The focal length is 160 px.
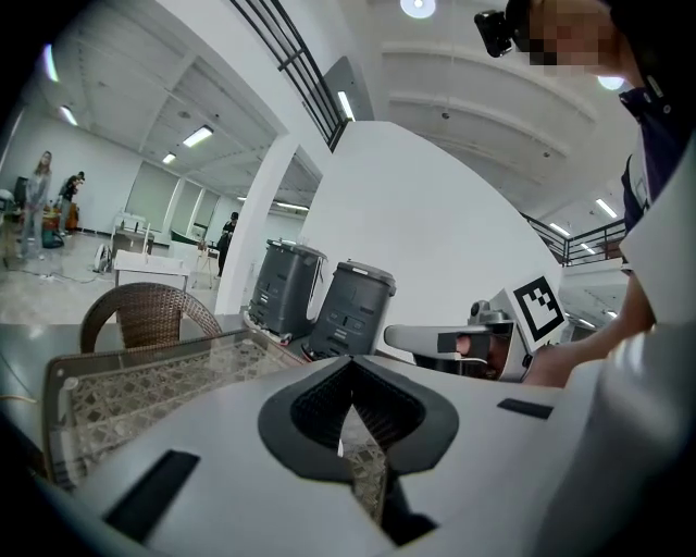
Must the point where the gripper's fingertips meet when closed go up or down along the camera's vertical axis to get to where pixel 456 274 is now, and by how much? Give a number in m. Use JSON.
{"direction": "up", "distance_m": 0.077}

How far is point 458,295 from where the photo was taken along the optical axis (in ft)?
5.899

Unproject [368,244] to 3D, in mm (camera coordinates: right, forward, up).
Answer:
(248, 2131, 428)

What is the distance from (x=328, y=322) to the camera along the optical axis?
1.389m

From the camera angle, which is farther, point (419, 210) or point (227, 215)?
point (227, 215)

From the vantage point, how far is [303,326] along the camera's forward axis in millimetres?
1784

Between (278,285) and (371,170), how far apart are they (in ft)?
6.686

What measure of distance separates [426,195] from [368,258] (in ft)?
3.837

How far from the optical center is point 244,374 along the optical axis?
1.079ft

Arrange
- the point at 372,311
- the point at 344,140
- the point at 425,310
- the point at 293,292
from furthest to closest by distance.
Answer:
the point at 344,140
the point at 425,310
the point at 293,292
the point at 372,311

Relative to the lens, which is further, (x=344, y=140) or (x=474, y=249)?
(x=344, y=140)

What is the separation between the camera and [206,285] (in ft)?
8.669

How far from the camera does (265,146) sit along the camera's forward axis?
2.145 meters

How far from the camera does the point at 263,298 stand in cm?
154.0

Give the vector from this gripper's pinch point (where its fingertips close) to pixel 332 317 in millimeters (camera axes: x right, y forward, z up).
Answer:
(-156, 1277, -297)

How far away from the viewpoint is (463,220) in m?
1.803

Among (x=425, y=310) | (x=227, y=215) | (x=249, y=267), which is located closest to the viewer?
(x=249, y=267)

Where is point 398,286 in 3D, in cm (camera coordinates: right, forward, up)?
(61.8, 200.8, -12.7)

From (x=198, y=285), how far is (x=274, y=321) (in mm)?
2260

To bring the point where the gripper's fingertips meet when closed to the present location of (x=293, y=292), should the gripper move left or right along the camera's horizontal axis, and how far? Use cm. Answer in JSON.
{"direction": "left", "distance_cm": 55.1}

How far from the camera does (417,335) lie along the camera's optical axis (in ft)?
0.507

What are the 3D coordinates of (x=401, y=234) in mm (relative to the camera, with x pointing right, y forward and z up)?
(673, 2018, 542)

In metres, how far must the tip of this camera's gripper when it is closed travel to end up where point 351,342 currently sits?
1.309

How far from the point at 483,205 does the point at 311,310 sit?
102.26 inches

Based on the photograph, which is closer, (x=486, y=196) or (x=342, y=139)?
(x=486, y=196)

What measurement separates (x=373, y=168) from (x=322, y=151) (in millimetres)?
810

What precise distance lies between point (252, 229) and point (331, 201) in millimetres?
1209
